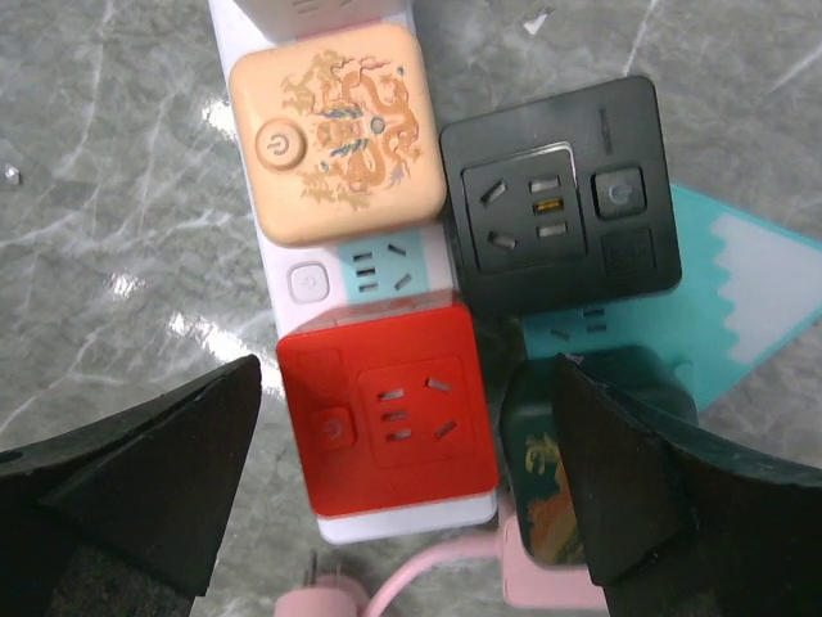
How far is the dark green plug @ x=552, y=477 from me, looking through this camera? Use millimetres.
152 millimetres
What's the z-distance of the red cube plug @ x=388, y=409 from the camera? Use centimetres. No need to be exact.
15 centimetres
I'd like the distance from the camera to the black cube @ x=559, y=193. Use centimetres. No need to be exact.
14 centimetres
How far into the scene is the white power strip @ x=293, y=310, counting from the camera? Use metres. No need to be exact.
0.21 metres
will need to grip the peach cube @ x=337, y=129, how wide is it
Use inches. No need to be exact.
2 inches
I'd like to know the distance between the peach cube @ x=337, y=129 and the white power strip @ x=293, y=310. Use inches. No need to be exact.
4 inches
